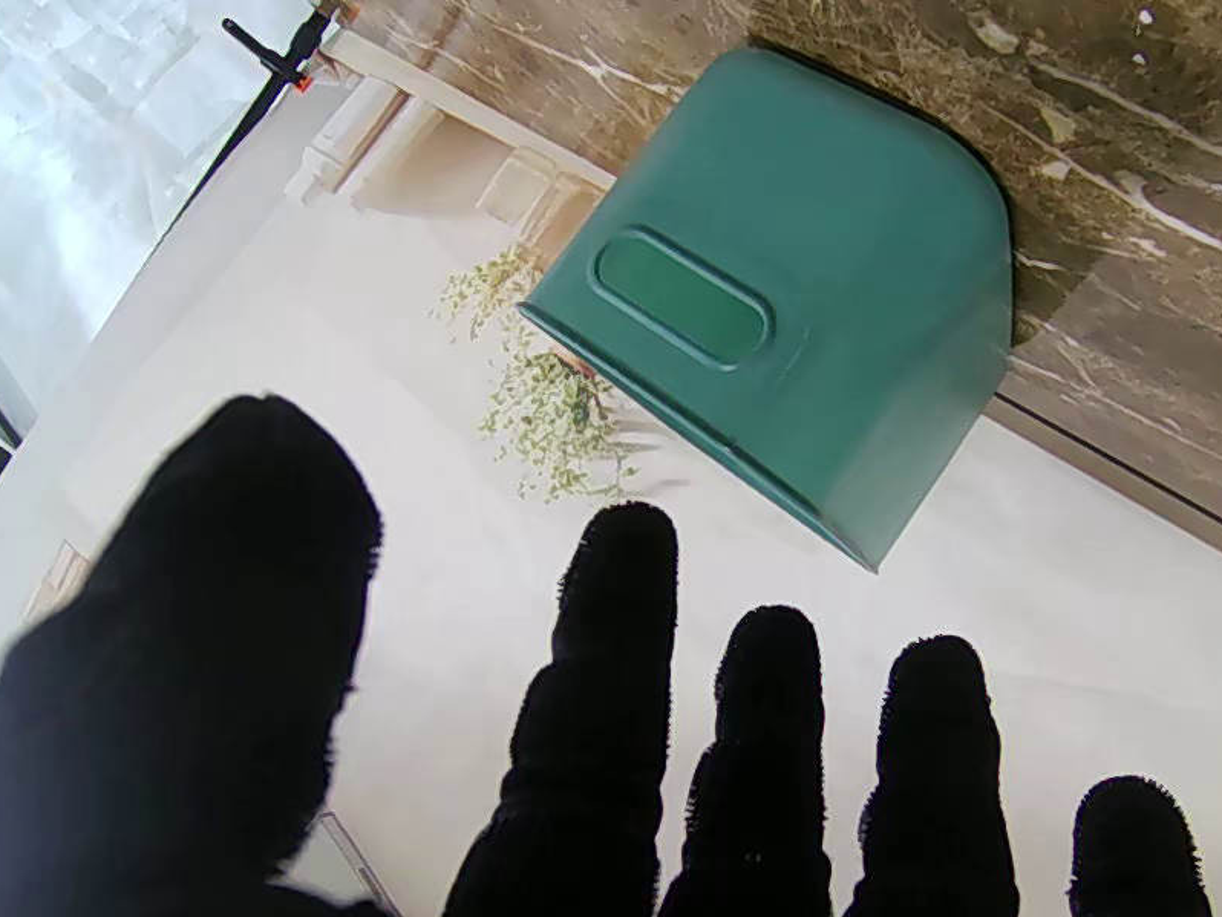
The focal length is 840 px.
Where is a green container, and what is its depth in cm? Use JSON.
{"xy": [777, 288], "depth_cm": 30.5}
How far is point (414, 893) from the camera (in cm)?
76.6
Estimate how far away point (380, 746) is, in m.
0.809
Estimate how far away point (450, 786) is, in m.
0.770
